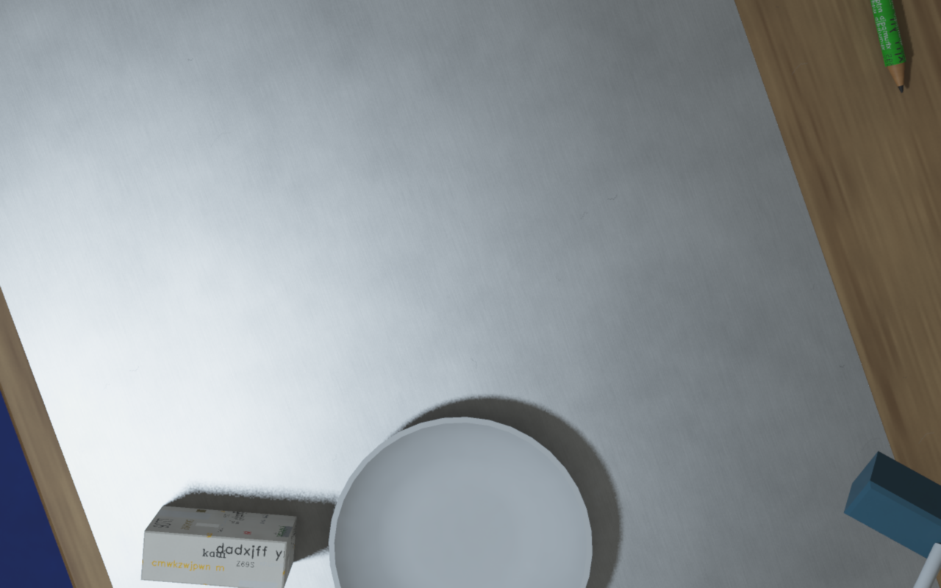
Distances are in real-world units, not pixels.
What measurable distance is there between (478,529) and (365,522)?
0.06 m

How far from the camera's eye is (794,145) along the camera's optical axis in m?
1.45

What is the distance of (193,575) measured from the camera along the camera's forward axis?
1.38 meters

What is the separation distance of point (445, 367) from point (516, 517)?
0.299 ft

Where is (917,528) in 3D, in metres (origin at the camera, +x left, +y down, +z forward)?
(-0.204, 0.107, 1.206)

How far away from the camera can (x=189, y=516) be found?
1431 mm

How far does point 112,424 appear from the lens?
1455 mm

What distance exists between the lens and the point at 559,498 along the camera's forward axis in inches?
56.61

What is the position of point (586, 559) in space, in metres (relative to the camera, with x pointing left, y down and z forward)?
(-0.062, 0.143, 1.425)

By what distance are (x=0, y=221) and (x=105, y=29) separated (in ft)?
0.39

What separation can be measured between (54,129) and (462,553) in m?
0.32

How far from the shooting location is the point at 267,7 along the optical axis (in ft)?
4.72

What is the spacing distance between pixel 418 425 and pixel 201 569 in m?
0.14

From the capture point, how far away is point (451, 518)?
4.776ft

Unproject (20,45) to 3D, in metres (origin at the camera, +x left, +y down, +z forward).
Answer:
(0.244, -0.135, 1.439)

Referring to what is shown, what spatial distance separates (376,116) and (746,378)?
248 mm

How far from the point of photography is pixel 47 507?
1459mm

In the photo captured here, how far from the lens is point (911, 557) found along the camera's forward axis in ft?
4.80
